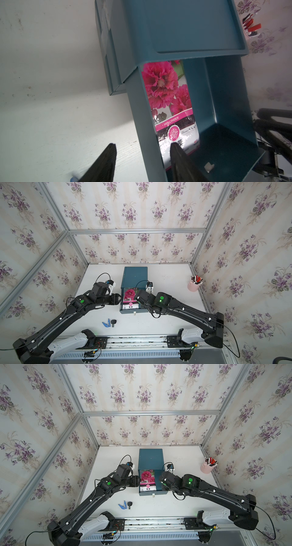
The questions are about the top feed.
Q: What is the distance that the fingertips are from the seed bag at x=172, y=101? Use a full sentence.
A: The gap from the gripper tips to the seed bag at x=172, y=101 is around 9.4 cm.
